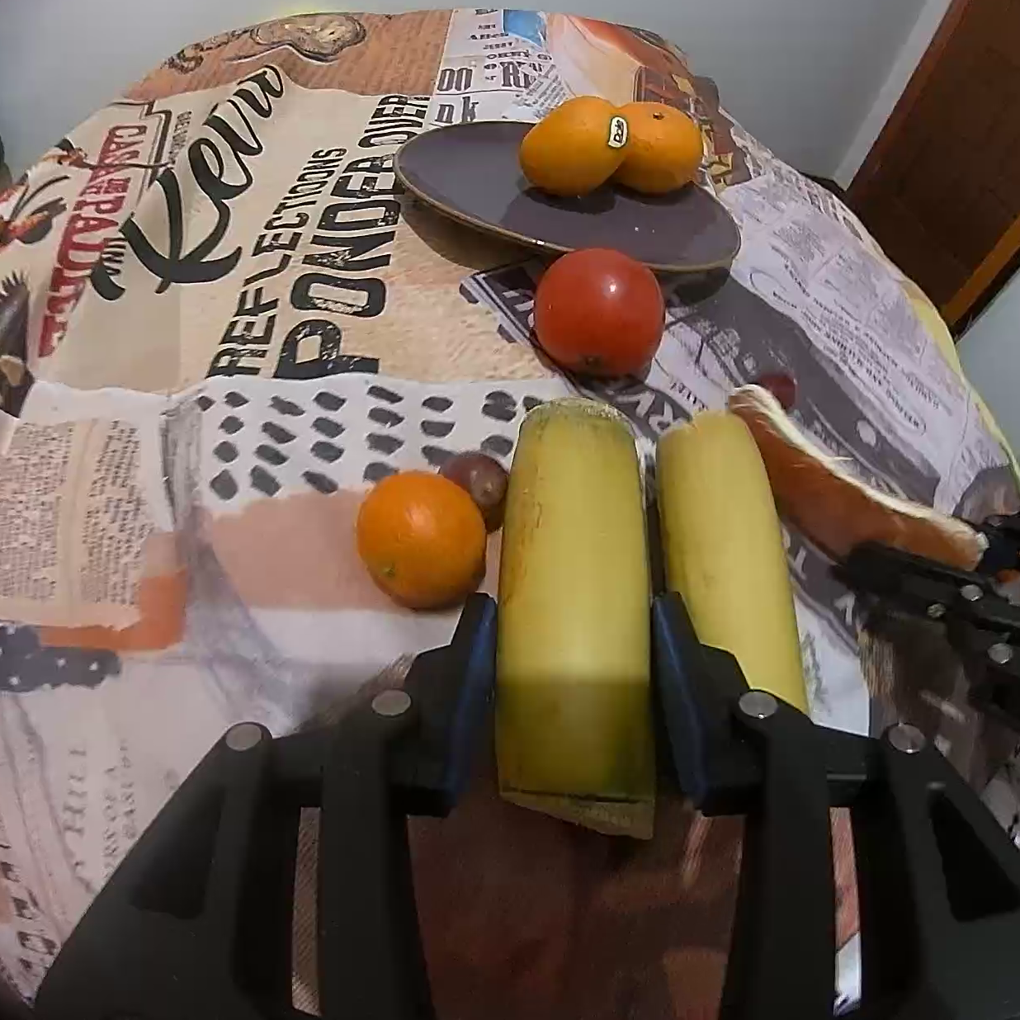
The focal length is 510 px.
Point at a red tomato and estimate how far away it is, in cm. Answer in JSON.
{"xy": [597, 303], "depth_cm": 16.3}
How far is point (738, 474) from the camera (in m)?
0.14
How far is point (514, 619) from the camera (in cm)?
10.8
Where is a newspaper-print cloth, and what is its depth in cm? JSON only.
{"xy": [206, 321], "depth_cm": 16.3}
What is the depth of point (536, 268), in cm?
21.6
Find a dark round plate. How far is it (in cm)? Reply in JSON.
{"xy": [463, 168], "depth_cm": 24.0}
